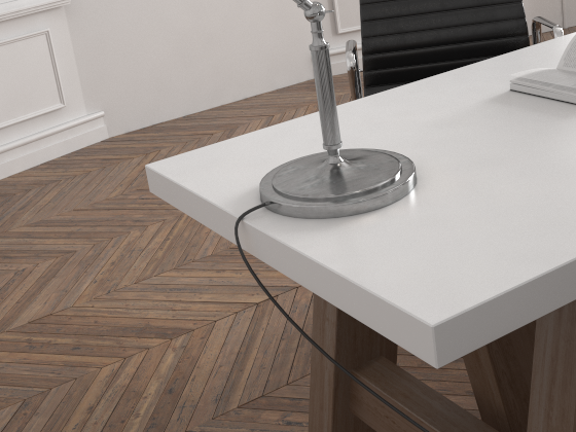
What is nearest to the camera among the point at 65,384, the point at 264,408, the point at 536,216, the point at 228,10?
the point at 536,216

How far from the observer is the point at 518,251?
1246mm

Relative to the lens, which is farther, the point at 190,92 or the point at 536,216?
the point at 190,92

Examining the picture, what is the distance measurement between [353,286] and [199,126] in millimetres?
3643

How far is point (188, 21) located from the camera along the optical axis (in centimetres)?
488

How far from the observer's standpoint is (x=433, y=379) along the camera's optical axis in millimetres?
2343

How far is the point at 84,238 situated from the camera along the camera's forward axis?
11.7 feet

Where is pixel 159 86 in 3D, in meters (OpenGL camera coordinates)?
(-0.70, 0.70, -4.90)

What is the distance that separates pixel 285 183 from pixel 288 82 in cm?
384

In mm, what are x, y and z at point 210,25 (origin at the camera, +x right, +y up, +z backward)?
(-430, 1054, -4949)

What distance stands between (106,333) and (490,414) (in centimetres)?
132

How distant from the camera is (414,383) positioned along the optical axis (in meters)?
1.95

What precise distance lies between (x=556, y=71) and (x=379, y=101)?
0.39 m

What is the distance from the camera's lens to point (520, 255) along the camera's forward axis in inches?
48.6

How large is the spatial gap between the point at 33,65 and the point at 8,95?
0.20 m

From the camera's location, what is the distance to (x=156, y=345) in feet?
8.87

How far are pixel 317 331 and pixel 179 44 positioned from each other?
3149mm

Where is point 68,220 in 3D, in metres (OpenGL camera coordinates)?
(-0.90, -0.02, -3.76)

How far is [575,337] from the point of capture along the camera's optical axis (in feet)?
4.59

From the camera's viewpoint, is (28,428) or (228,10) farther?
(228,10)

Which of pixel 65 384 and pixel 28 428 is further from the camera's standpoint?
pixel 65 384

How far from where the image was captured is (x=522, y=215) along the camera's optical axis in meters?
1.35

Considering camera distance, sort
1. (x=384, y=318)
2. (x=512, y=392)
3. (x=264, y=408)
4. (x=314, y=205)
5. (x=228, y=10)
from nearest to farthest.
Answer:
1. (x=384, y=318)
2. (x=314, y=205)
3. (x=512, y=392)
4. (x=264, y=408)
5. (x=228, y=10)
